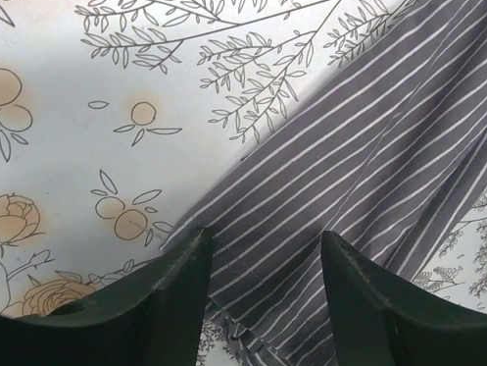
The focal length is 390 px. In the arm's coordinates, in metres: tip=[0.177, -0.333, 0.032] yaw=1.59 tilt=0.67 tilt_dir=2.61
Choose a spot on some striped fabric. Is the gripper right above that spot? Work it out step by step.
Striped fabric: pixel (395, 149)
Going straight down, the gripper lands at: (257, 230)
Error right in the picture: about 0.062 m
Error up in the picture: about 0.030 m
Picture right, in the arm's axes = (cos(yaw), sin(yaw)) = (cos(1.59), sin(1.59)) = (-0.019, 1.000)
Picture up, in the arm's axes = (-sin(yaw), cos(yaw)) = (-1.000, -0.019)
Move = error right * picture right + error up * picture up = 0.062 * (-0.019, 1.000) + 0.030 * (-1.000, -0.019) = (-0.031, 0.061) m
Goal = tip + move = (0.177, -0.333) + (-0.031, 0.061) = (0.146, -0.272) m
Distance to move = sqrt((-0.031)^2 + 0.061^2) = 0.068 m
Lined up (within 0.02 m)? 0.068 >= 0.02, so no
